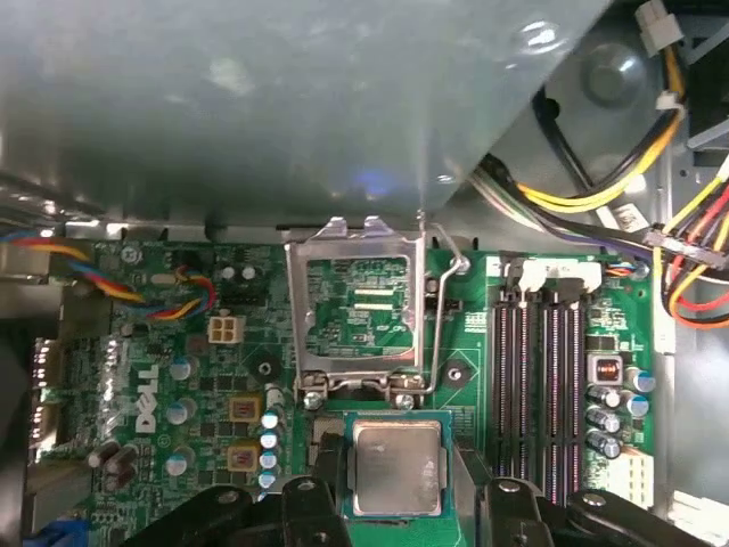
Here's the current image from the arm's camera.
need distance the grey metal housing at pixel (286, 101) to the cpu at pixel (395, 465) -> Approximately 12.5cm
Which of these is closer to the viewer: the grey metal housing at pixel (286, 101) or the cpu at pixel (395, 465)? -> The grey metal housing
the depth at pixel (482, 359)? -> Approximately 17.9cm
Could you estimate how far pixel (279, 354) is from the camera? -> Approximately 17.8cm
